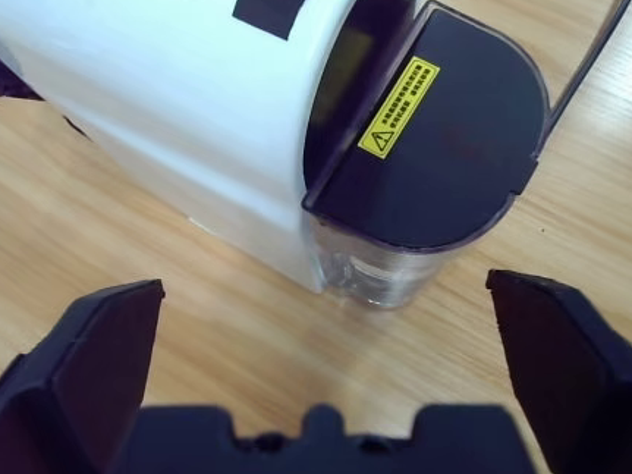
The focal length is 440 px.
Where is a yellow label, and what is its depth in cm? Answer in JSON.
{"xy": [418, 77], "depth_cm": 17.7}
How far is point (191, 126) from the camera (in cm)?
16.8
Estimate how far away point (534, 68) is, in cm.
17.4
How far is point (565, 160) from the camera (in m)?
0.34
